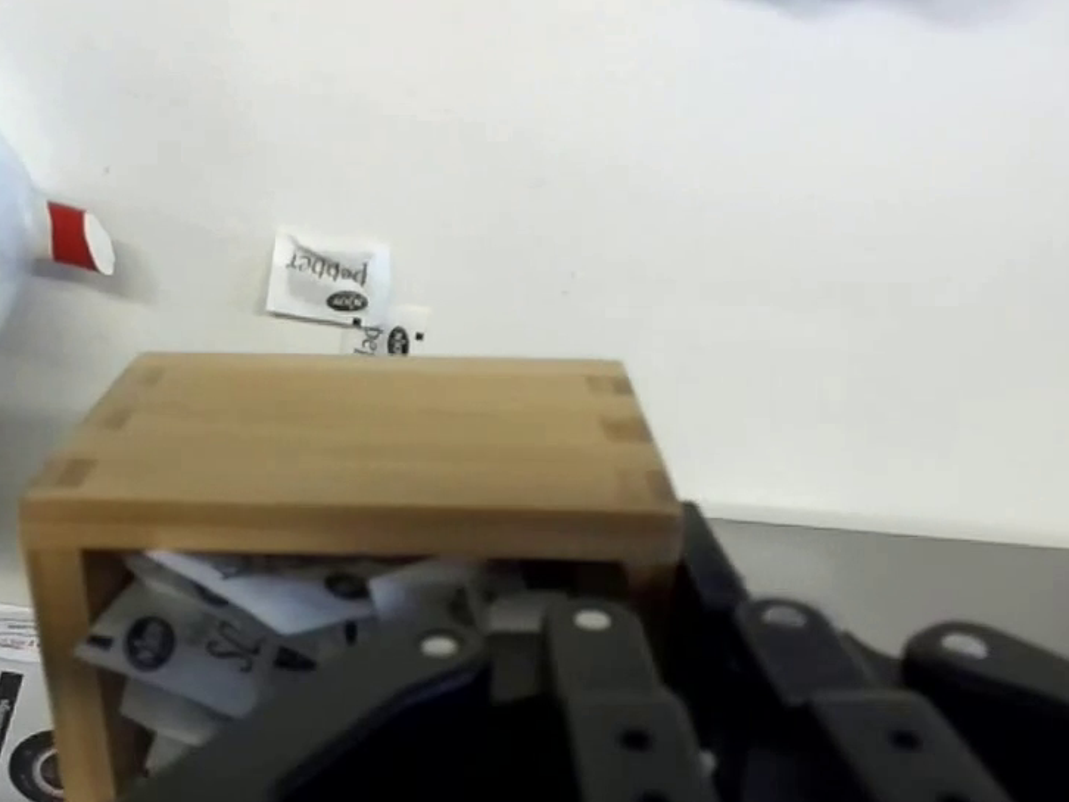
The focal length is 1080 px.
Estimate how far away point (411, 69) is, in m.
0.306
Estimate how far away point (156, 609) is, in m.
0.156
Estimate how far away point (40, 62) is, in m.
0.300
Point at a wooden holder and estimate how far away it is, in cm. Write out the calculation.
Pixel: (236, 453)
Opposite edges: (37, 614), (634, 399)
Size in pixels = sqrt((634 - 37)^2 + (614 - 399)^2) = 635 px
Actual size ≈ 9.8 cm
Distance = focal length * actual size / size in pixels = 1080 * 9.8 / 635 = 16.7 cm
